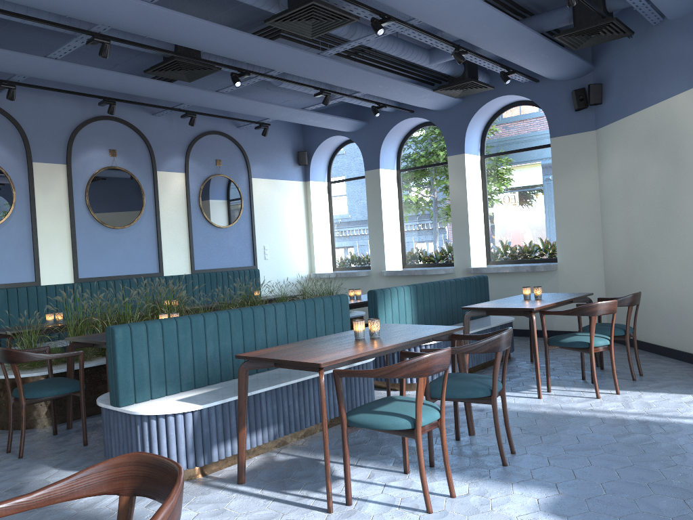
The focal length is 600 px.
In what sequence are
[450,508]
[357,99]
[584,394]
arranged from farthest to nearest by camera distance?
1. [357,99]
2. [584,394]
3. [450,508]

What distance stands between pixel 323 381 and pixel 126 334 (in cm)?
141

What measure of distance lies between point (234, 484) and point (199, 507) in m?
0.33

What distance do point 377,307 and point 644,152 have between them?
11.6 ft

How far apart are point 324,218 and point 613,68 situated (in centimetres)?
565

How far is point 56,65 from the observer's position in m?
6.20

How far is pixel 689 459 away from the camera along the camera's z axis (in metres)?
3.46

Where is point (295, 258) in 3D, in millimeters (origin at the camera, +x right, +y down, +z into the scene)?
(-917, -30, 10766)

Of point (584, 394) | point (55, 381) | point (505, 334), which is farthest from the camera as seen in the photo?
point (584, 394)

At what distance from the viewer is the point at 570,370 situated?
19.7 ft

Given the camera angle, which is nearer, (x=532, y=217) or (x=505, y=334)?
(x=505, y=334)

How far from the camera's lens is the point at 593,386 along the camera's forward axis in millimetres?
5288

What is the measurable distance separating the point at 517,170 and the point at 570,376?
396 centimetres

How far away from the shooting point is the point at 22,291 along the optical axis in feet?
23.6

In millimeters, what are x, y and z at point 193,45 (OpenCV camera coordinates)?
(-1461, -2051, 5746)

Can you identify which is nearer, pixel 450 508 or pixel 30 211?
pixel 450 508

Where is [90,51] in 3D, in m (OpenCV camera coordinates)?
(-3.05, -2.48, 7.15)

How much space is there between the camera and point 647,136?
6.51 metres

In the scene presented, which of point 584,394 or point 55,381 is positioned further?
point 584,394

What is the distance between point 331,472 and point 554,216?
610 cm

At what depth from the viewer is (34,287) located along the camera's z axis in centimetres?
732

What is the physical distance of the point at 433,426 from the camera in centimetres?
313

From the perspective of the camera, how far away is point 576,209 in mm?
7841
